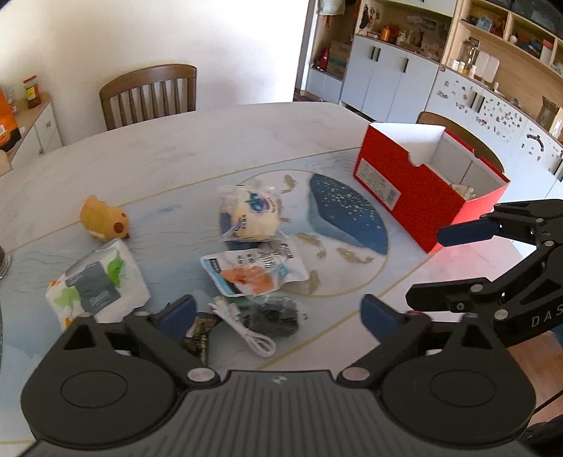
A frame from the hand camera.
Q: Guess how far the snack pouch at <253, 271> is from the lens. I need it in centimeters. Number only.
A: 27.9
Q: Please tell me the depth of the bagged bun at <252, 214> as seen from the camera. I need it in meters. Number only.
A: 0.300
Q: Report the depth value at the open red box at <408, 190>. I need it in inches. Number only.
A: 14.0
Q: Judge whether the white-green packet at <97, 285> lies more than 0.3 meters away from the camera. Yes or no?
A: No.
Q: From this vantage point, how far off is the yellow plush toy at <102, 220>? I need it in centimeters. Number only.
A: 26.7
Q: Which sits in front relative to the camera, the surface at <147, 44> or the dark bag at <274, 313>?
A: dark bag at <274, 313>
